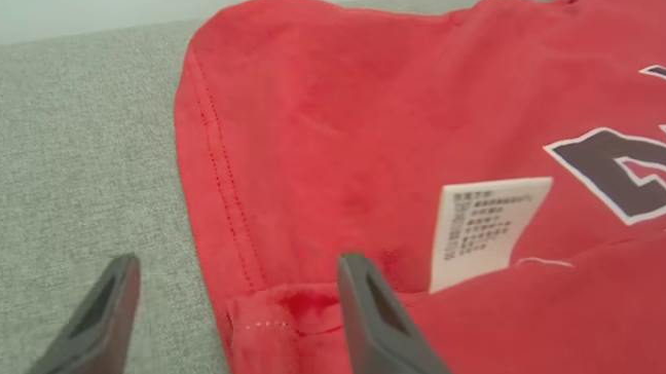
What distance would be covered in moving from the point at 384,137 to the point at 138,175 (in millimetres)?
100

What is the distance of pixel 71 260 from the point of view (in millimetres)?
142

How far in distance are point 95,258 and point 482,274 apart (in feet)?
0.38

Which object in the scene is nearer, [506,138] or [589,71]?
[506,138]

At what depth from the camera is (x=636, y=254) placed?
0.17 m

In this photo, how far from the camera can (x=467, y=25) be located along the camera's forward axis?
278 millimetres

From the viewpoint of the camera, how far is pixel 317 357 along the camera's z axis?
0.13m

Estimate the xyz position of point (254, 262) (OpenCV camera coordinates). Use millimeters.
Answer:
(-24, 23, 153)

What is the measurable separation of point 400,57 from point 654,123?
0.11 metres

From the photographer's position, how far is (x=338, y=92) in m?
0.23

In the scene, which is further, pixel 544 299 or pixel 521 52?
pixel 521 52

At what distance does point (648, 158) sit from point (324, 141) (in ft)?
0.41

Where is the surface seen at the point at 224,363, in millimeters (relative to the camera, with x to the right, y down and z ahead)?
(-29, 48, 129)

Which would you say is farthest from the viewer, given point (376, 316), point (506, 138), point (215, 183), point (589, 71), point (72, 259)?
point (589, 71)

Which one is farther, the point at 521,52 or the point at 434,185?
the point at 521,52

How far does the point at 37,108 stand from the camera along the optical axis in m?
0.20

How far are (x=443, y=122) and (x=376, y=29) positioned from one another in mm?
60

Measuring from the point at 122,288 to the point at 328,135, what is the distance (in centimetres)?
12.9

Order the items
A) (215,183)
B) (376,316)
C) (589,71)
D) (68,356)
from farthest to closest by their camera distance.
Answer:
(589,71) → (215,183) → (376,316) → (68,356)

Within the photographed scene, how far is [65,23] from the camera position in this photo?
38.8cm

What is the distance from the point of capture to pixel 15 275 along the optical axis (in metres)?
0.13

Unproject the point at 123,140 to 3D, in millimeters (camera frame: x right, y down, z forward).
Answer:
(-80, -19, 186)

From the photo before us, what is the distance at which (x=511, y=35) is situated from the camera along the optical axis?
0.904ft
